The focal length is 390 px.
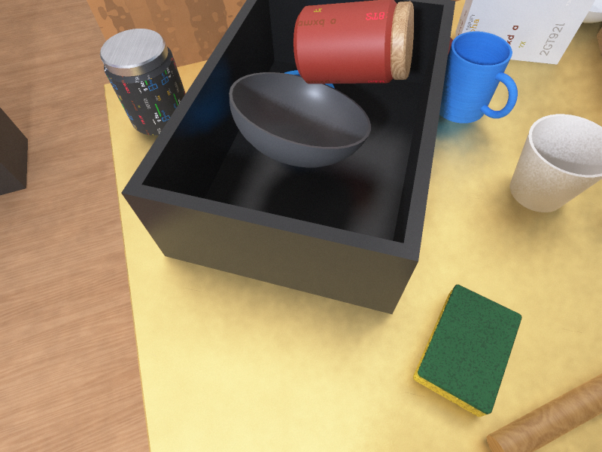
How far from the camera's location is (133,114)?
51.6cm

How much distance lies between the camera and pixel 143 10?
2.590 feet

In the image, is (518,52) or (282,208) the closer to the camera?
(282,208)

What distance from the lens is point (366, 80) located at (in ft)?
1.409

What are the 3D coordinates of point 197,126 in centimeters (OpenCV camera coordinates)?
(-11.3, -10.8, 42.9)

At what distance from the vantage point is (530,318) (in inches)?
15.69

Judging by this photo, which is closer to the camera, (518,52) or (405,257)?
(405,257)

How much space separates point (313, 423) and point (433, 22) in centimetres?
49.7

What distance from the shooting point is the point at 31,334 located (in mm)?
1152

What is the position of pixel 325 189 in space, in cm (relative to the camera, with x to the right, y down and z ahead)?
(3.0, -4.5, 48.9)

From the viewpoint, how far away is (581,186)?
0.406 metres

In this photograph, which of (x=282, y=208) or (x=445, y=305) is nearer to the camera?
(x=445, y=305)

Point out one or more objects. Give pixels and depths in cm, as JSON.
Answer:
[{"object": "sponge", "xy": [469, 350], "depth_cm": 35.8}, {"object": "mug", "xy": [476, 80], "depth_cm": 48.8}, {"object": "jar", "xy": [354, 42], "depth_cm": 39.8}, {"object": "bowl", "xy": [297, 119], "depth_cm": 48.6}]

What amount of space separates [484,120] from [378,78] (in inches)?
8.42

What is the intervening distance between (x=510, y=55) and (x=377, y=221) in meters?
0.264

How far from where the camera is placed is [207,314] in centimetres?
41.0

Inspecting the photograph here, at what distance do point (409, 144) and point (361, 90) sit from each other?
12.4cm

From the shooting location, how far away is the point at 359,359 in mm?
382
